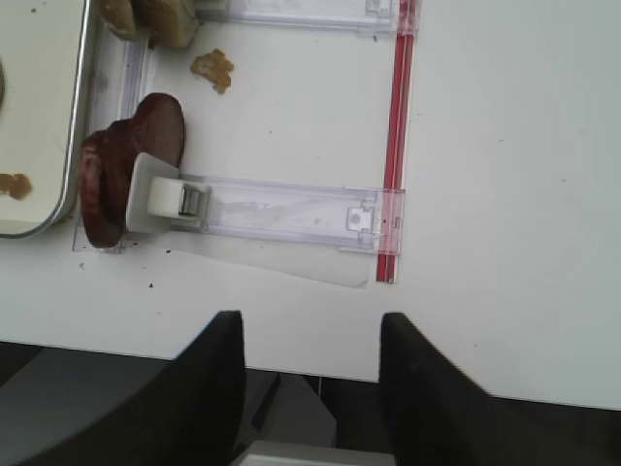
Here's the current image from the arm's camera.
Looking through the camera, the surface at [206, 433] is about 0.085 m away.
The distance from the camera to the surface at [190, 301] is 0.283 m.
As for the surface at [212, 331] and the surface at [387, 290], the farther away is the surface at [387, 290].
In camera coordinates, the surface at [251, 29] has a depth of 0.292 m.
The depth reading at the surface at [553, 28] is 0.281 m.
